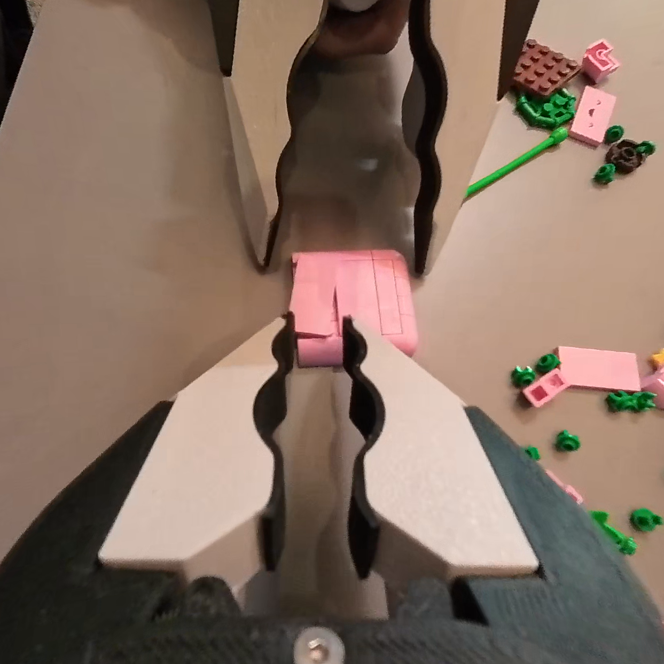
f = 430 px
Between the loose pink tile at pixel (316,303) and point (321,15), what's the distance? Tell me briefly.
The distance is about 91 mm.
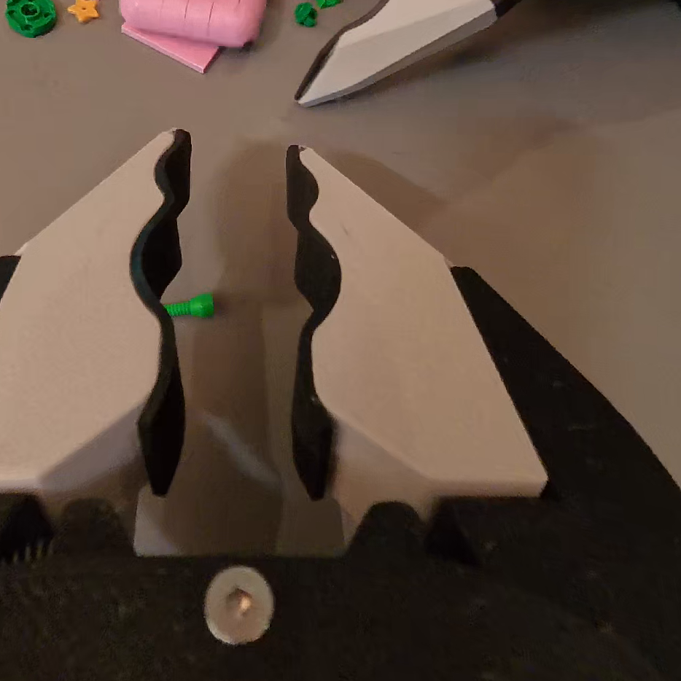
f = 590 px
Between the flat pink plate at pixel (178,52) and the small green peg at pixel (192,305), what's the distance? Tell me briefly.
The distance is about 88 mm.
